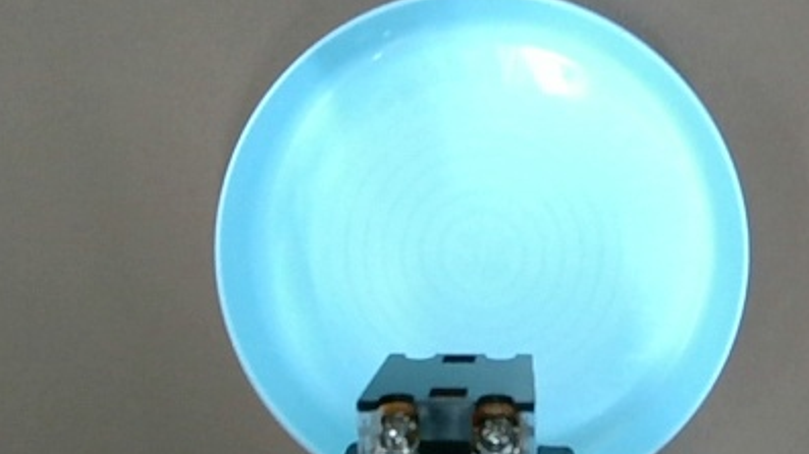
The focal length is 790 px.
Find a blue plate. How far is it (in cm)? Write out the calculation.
Position in the image: (475, 172)
Edges: (220, 207), (745, 261)
Apparent span = √((745 - 220)² + (261 - 207)²) = 528 px
True span ≈ 18.4 cm
Depth = focal length × true span / apparent span = 790 × 18.4 / 528 = 27.5 cm
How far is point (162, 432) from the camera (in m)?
0.305
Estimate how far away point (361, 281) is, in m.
0.292
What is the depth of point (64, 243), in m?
0.297
